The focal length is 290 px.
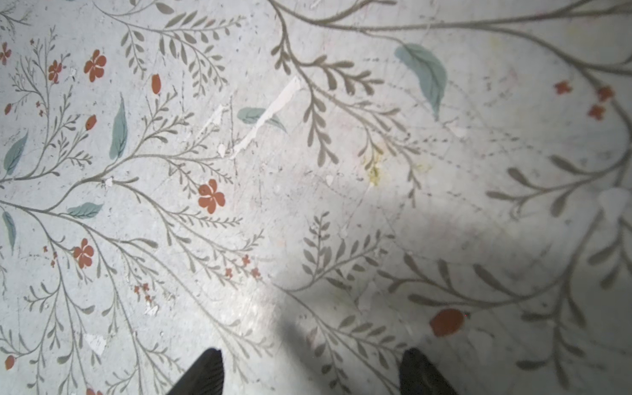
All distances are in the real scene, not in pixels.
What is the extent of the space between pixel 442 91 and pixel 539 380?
0.285ft

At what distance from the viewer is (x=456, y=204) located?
0.093 meters

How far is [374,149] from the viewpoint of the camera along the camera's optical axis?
103 mm

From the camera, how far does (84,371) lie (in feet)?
0.490

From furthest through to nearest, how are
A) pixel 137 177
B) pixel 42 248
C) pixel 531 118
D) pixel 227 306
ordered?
pixel 42 248
pixel 137 177
pixel 227 306
pixel 531 118

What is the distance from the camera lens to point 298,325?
11.0 centimetres

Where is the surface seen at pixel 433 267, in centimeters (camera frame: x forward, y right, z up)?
(9.5, 3.9, -2.2)

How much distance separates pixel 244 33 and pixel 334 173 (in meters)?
0.071

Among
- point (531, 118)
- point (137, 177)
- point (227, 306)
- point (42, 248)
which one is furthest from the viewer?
point (42, 248)

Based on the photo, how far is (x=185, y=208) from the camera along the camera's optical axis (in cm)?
13.1

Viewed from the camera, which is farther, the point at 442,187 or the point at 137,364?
the point at 137,364

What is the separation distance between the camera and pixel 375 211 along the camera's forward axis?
0.334 ft

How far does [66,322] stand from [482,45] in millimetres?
229

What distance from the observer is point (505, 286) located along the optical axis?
0.088m

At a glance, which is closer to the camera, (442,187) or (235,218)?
(442,187)

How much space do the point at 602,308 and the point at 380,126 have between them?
8.0 centimetres

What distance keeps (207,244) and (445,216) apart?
96 millimetres

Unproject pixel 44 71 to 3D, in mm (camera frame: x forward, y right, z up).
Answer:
(173, -164, 72)

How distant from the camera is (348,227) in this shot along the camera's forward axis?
0.105 m

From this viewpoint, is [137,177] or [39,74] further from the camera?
[39,74]

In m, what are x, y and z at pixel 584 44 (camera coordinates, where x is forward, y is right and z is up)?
(0.084, 0.077, 0.041)

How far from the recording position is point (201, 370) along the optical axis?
8.0 centimetres

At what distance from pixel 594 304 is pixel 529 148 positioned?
0.145 feet
